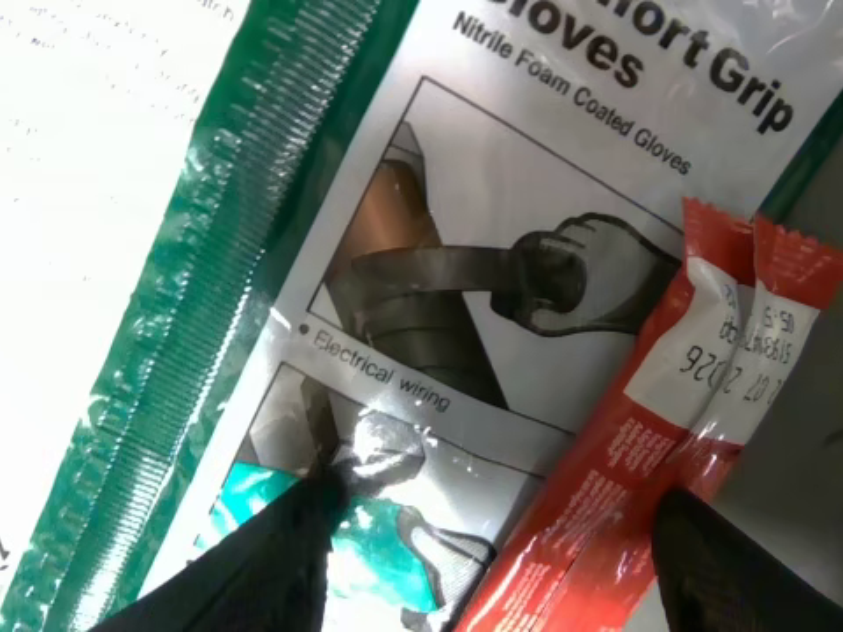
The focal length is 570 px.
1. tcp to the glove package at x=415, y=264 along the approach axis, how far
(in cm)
1.0
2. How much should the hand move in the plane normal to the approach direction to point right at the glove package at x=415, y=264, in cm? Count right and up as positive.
[-1.1, 4.1]
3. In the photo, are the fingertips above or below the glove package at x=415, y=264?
below
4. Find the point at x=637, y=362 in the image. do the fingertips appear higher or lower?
lower
